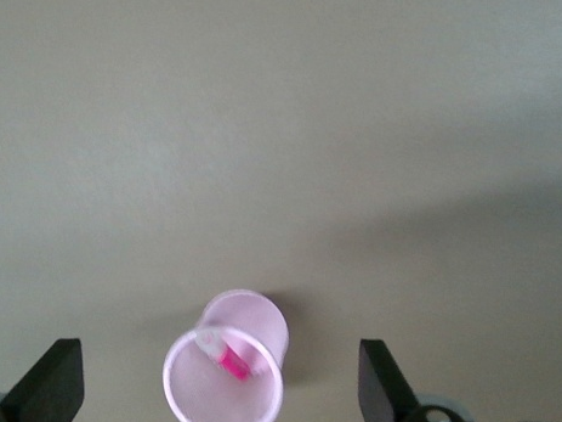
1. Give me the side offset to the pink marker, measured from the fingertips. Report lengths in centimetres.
2.0 centimeters left
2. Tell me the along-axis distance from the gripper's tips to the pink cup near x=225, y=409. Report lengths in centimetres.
Approx. 21.8 centimeters
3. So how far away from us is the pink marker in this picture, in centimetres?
Approx. 35.5 centimeters
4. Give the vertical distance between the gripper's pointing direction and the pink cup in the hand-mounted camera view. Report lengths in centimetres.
14.2 centimeters down
